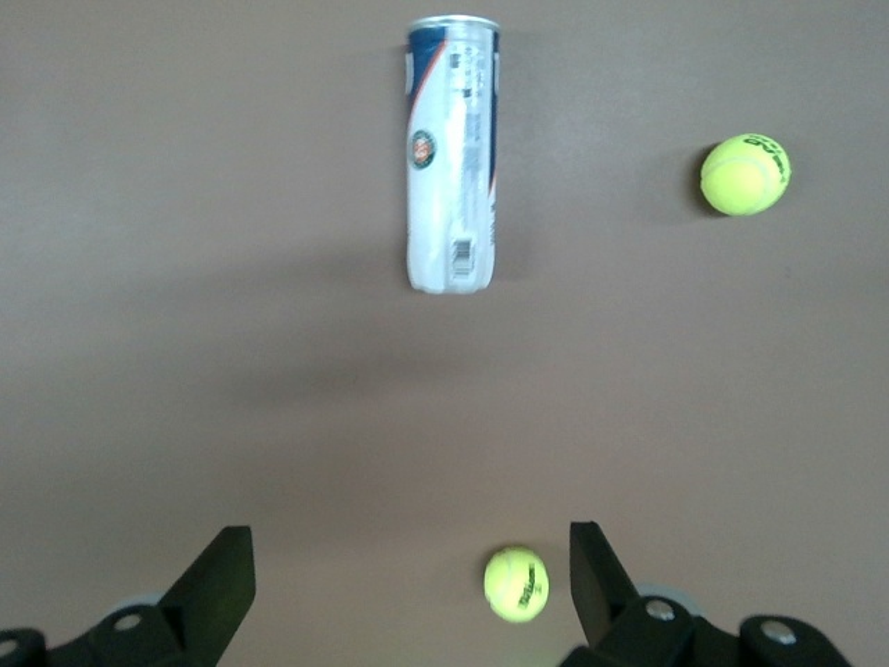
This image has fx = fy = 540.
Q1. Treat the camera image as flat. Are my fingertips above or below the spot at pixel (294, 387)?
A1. Below

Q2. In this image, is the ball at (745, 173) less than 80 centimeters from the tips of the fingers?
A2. Yep

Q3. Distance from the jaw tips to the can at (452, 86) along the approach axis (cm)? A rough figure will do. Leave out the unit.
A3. 27

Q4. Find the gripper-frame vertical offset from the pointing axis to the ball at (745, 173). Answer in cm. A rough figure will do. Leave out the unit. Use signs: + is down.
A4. -16

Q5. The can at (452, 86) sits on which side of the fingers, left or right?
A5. right

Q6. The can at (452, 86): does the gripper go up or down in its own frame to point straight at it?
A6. up

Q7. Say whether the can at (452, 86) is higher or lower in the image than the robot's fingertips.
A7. Higher

